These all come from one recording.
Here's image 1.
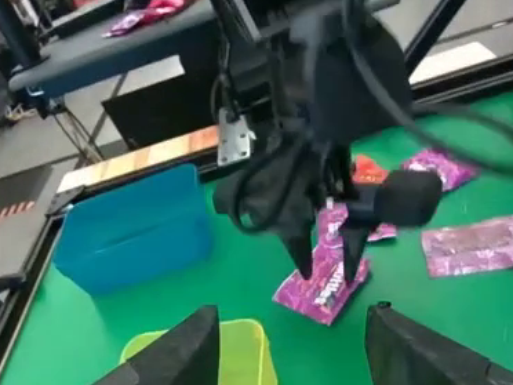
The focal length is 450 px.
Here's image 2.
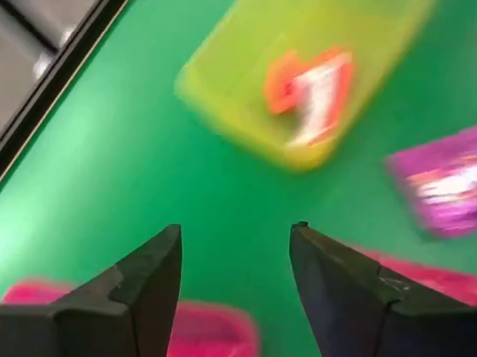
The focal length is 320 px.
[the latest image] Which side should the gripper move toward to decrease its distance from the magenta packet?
right
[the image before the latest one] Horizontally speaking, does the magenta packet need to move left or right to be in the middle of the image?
left
